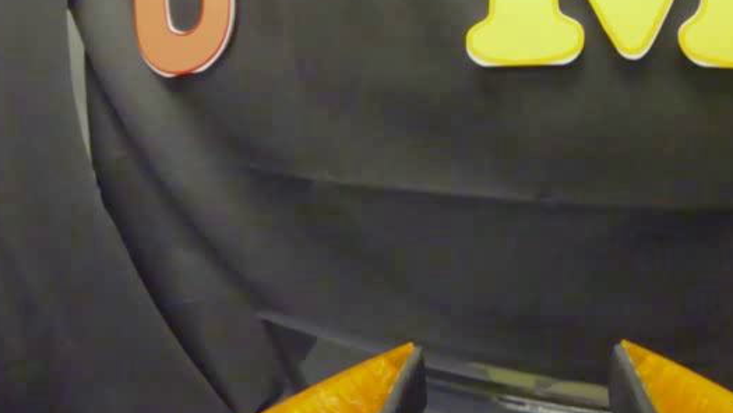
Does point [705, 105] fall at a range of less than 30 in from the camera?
yes
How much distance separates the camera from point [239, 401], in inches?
approximately 38.5 in
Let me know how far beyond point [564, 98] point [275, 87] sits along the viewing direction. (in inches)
approximately 6.7 in
